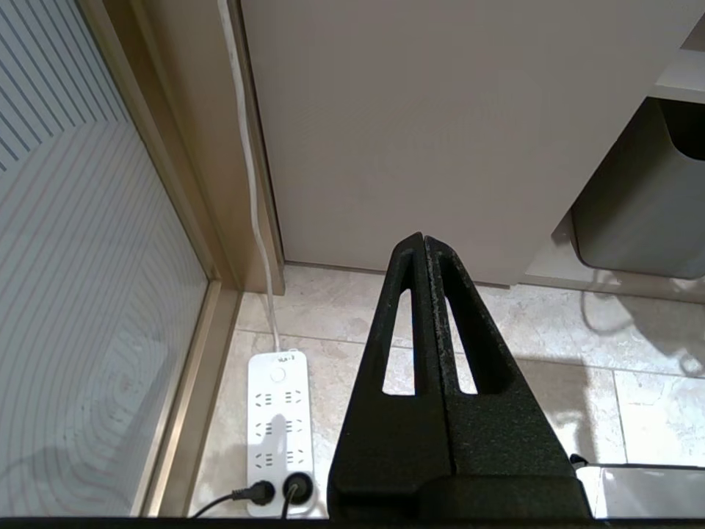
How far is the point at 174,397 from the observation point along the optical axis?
2.075ft

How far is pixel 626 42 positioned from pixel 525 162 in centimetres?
16.9

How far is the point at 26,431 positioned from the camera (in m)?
0.35

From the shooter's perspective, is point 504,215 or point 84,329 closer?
point 84,329

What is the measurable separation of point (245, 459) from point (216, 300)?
0.24 m

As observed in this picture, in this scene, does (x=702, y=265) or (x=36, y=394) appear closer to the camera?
(x=36, y=394)

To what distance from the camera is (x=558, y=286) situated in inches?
33.19

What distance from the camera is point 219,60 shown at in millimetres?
438

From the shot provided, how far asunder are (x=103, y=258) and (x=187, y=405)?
0.29 metres

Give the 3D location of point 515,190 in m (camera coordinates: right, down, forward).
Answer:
(0.211, -0.096, 0.609)

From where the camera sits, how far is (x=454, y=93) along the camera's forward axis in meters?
0.49

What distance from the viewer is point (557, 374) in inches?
30.28

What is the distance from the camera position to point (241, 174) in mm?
571

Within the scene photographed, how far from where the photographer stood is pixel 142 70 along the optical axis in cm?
40.5

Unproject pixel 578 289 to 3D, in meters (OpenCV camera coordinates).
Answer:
(0.410, 0.046, 0.845)

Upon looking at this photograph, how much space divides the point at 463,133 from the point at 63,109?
380 millimetres

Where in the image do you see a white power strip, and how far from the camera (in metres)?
(277, 426), 0.695 metres

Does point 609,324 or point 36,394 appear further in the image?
point 609,324
